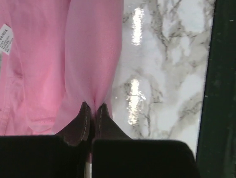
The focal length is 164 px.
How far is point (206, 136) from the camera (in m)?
0.247
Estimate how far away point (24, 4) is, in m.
0.200
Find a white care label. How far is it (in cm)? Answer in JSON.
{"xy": [4, 39], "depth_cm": 20.9}
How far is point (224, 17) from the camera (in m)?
0.227
